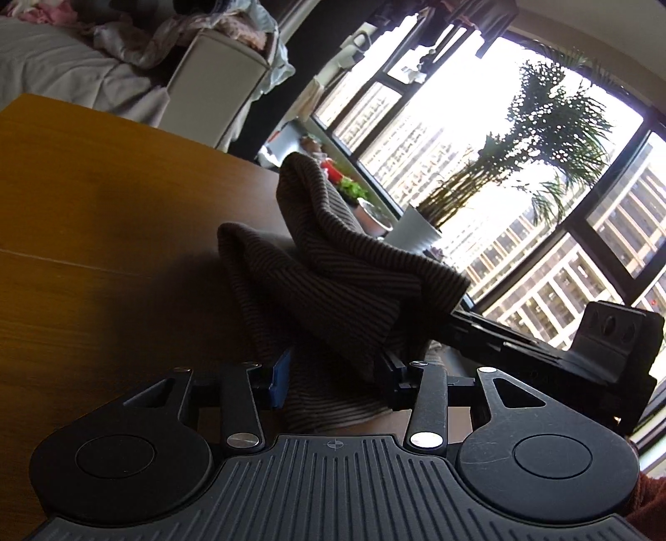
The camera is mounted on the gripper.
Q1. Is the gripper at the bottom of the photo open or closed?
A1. It is open.

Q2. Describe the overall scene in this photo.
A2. A tilted indoor view shows a dark ribbed cloth on a brown wooden surface, with a black gripper in the foreground. Behind it are potted plants beside large windows that look out on tall buildings. A pale, grey-covered piece of furniture with fabric piled on it is at the upper left.

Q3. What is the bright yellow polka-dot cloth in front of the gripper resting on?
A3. The cloth is dark and striped rather than yellow with polka dots, and it rests on a wooden surface.

Q4. in the picture how much farther away the potted palm at x=479, y=179 is than the wooden table at x=104, y=217
Give it in m. Leave out the unit.
A4. 1.653

